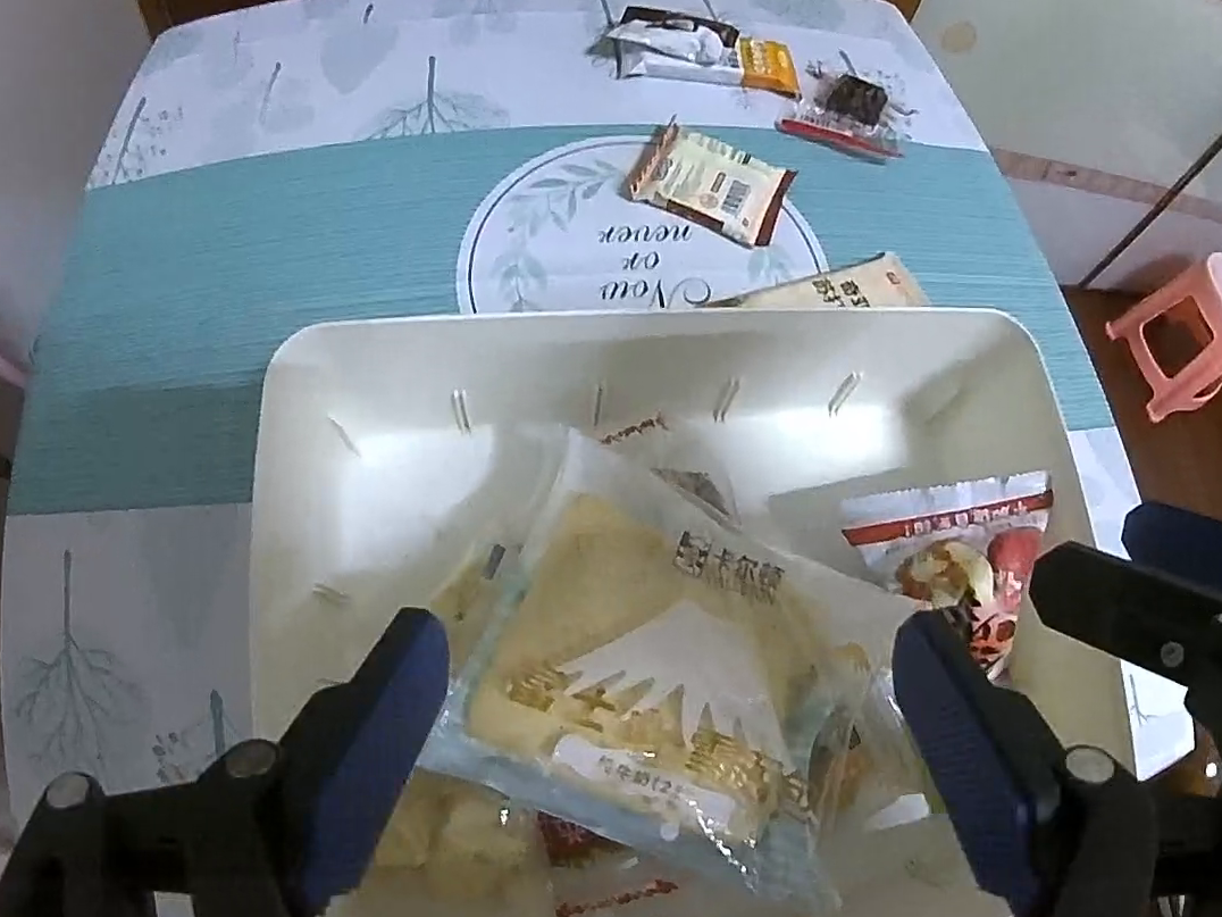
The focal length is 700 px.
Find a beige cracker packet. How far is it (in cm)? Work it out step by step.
Location: (688, 173)
Opposite edges: (642, 156), (780, 212)
Size in the image = √((780 − 642)² + (212 − 156)²) = 149 px
Actual size ≈ 8.7 cm
Depth = focal length × actual size ÷ size in the image = 700 × 8.7 ÷ 149 = 40.9 cm
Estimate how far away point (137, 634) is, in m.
0.250
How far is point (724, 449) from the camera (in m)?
0.328
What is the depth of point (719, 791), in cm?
19.8
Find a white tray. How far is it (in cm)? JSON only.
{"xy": [379, 460], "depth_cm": 29.9}
